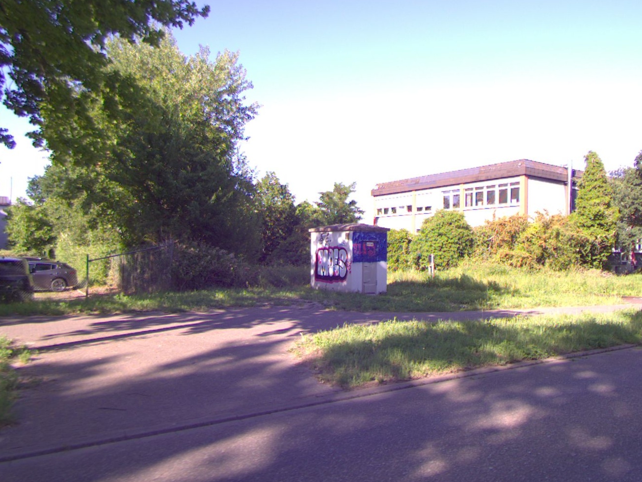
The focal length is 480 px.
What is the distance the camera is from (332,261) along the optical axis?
18.4 metres

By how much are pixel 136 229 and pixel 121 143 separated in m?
3.51

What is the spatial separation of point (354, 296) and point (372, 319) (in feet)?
13.6

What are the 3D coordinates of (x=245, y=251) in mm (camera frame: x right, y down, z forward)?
(-3413, 472, 21806)

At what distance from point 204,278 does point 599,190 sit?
84.4 ft

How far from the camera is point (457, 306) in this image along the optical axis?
12.7 m

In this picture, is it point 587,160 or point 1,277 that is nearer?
point 1,277

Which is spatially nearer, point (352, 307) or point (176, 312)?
point (176, 312)

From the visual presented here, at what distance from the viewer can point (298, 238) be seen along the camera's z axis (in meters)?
50.3

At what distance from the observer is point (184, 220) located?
19985 mm

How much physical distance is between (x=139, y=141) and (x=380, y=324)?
14.1 metres

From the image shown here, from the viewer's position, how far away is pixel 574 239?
30058mm

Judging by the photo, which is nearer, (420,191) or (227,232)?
(227,232)

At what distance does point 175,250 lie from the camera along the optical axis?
1824 cm

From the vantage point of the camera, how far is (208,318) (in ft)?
32.4

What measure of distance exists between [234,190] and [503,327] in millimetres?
18042

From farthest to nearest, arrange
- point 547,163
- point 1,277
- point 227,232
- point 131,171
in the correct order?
point 547,163
point 227,232
point 131,171
point 1,277

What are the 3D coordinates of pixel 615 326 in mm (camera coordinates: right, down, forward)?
(5484, 1529, 8925)

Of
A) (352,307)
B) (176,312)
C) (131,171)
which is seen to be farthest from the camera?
(131,171)

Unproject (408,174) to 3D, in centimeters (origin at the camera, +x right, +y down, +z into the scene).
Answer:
(881, -645, 4878)

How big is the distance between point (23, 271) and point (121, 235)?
9325 mm

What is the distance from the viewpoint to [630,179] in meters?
34.6

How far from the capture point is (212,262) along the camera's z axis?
1891cm
